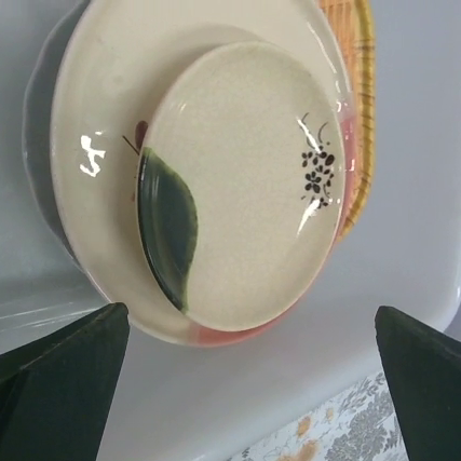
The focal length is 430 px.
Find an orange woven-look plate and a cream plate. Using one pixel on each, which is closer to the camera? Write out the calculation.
Orange woven-look plate: pixel (348, 16), depth ≈ 27.4 cm
Cream plate: pixel (243, 167), depth ≈ 23.9 cm
Compare the depths: 23.9 < 27.4
Answer: cream plate
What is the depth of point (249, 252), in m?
0.257
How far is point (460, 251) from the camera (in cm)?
33.0
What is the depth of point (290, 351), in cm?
25.6
